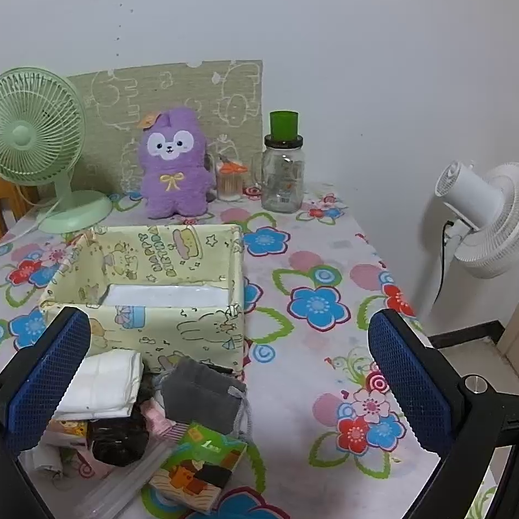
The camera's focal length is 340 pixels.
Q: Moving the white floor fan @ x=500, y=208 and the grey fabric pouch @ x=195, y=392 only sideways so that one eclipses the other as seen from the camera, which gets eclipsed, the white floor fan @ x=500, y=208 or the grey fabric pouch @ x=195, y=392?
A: the white floor fan
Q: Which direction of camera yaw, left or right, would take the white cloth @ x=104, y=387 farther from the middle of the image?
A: right
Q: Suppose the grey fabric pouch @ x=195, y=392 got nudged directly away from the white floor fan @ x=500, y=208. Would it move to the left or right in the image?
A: left
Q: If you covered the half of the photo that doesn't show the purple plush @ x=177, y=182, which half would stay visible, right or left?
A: left
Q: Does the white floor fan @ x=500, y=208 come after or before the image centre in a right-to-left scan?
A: before
